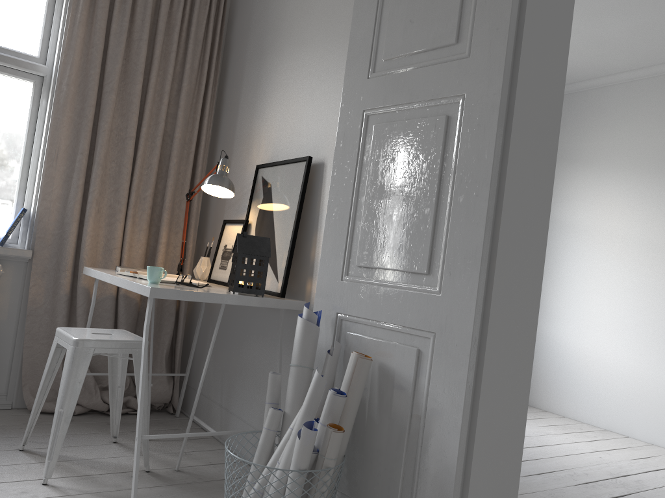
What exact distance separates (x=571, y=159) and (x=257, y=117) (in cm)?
307

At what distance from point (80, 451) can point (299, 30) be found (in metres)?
2.17

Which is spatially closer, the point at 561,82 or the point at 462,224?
the point at 462,224

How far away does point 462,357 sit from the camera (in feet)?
5.31

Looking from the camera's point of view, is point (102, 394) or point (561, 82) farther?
point (102, 394)

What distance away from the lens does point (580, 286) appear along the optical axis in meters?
4.69

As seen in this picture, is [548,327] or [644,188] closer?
[644,188]

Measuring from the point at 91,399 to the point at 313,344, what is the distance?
1.66 metres

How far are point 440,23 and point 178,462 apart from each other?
197cm

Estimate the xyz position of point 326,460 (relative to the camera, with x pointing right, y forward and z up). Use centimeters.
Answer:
(-2, 165, -61)

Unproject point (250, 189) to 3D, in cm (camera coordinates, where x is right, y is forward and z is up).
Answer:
(-42, 300, 30)

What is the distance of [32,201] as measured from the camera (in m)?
3.06

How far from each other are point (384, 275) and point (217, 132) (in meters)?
1.98

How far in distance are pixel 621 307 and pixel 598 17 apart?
6.95 feet

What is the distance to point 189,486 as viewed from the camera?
7.46 ft

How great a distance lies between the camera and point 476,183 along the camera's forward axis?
166 centimetres

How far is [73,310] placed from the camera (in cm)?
304

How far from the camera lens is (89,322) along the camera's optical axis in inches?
110

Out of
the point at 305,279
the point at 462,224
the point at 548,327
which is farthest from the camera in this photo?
the point at 548,327

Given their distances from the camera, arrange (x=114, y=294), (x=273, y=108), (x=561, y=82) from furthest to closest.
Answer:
(x=114, y=294), (x=273, y=108), (x=561, y=82)

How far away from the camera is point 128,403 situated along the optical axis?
124 inches

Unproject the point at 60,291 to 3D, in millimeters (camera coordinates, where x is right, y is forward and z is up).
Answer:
(-1402, 2964, -229)

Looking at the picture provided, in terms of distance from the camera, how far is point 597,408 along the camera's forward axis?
14.6ft
